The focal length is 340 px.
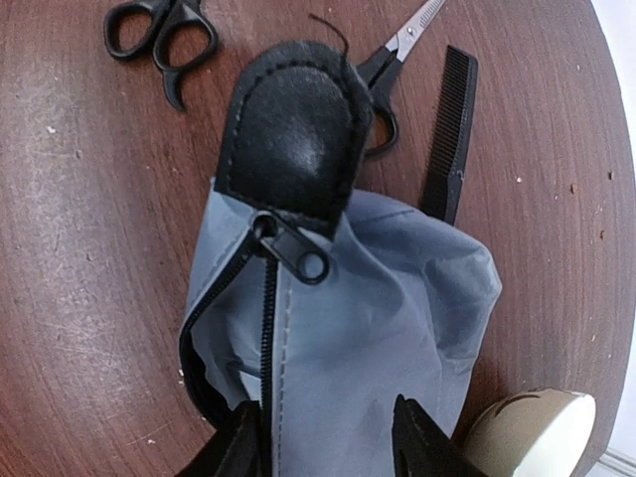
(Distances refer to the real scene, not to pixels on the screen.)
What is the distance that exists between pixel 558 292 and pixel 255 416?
25.9 cm

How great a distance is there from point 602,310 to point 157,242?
1.342 feet

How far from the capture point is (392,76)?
6.22 inches

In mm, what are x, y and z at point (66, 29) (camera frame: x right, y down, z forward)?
(-118, -95, 103)

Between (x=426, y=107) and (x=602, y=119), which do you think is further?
(x=602, y=119)

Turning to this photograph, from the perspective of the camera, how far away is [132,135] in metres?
0.121

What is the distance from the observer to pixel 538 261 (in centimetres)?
21.5

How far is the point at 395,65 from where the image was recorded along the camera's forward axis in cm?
15.8

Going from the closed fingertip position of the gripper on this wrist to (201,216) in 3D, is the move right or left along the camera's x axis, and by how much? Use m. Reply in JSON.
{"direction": "left", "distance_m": 0.052}

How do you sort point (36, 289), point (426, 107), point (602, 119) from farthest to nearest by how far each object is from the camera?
point (602, 119)
point (426, 107)
point (36, 289)

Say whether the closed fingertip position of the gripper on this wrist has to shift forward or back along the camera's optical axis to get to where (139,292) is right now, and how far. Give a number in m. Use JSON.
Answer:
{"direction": "forward", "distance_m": 0.034}

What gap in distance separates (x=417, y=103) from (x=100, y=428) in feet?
0.765

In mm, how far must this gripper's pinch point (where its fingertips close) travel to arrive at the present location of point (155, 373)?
85

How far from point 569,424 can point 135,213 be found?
27.0 centimetres

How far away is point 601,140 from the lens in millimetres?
256

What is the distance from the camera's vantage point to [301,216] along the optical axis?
0.236ft

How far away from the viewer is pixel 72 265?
0.115 metres

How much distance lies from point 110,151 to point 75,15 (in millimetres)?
75

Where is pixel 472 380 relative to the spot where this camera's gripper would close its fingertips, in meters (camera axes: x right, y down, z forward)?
(0.099, 0.042, 0.105)

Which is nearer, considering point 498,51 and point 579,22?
point 498,51

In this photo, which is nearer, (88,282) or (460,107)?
(88,282)

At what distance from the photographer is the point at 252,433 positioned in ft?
0.263

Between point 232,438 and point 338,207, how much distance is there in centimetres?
6.0

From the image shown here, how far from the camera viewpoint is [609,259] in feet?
0.892

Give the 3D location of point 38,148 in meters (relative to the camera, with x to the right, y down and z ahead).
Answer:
(-0.122, -0.038, 0.105)

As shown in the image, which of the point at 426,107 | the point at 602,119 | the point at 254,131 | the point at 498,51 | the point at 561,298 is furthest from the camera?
the point at 602,119

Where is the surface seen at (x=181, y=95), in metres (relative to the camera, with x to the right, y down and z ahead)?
(-0.061, -0.060, 0.127)
